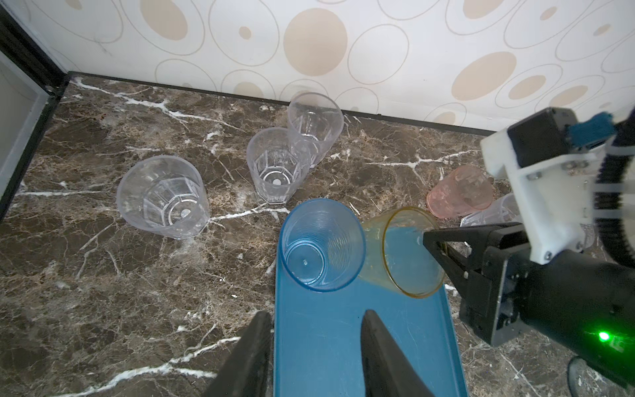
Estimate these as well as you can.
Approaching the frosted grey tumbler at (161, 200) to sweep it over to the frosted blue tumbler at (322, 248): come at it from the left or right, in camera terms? left
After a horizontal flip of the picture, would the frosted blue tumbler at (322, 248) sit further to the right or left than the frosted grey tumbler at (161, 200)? left
